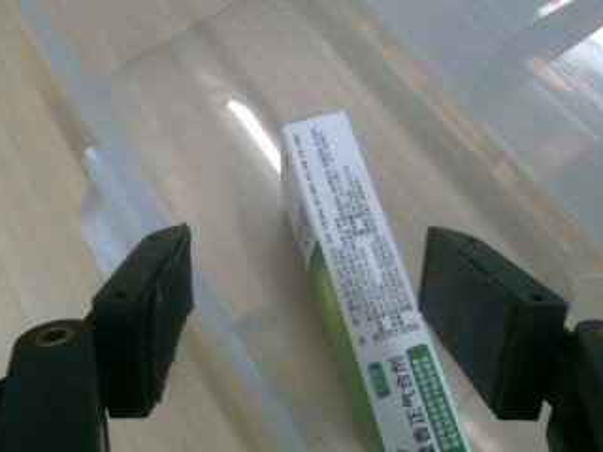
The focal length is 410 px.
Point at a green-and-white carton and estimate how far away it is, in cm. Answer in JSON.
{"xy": [355, 274], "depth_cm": 14.8}
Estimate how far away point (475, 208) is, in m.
0.254
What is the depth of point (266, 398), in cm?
22.6
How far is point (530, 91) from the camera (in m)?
0.275
